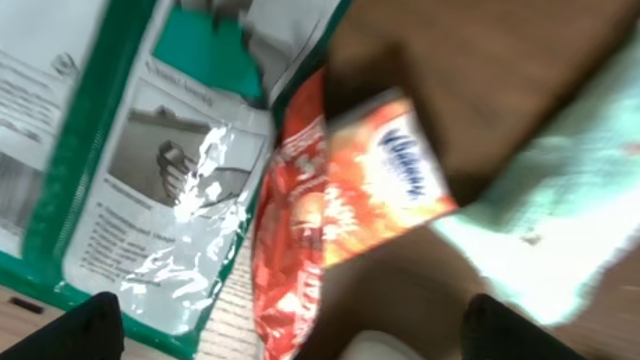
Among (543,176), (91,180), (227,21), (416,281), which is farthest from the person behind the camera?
(416,281)

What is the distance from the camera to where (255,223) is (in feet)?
0.577

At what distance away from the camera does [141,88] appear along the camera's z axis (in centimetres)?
15.6

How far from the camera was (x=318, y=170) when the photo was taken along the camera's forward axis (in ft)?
0.521

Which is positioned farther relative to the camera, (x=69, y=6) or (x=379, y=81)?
(x=379, y=81)

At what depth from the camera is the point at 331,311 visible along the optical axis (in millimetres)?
237

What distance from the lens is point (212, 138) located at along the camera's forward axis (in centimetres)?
15.8

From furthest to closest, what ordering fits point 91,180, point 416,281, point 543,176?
1. point 416,281
2. point 543,176
3. point 91,180

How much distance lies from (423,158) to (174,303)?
0.118m

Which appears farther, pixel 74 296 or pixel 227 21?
pixel 74 296

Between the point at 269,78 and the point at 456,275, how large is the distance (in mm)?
146

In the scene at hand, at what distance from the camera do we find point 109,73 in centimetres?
15.7

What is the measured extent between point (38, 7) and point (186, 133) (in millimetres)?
71

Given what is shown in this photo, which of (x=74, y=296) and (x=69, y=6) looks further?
(x=74, y=296)

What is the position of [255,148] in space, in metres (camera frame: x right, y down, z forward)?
(-0.023, -0.011, 0.160)

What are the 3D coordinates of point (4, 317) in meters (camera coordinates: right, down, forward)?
(-0.158, 0.069, 0.217)

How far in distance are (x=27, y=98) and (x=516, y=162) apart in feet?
0.671

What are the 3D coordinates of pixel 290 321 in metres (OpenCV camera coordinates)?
(-0.013, 0.061, 0.199)

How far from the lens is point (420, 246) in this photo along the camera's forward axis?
227mm

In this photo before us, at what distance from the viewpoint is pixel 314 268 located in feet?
0.612

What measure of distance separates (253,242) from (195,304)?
0.040 m

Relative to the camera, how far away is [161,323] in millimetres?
194

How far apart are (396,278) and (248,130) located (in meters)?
0.119
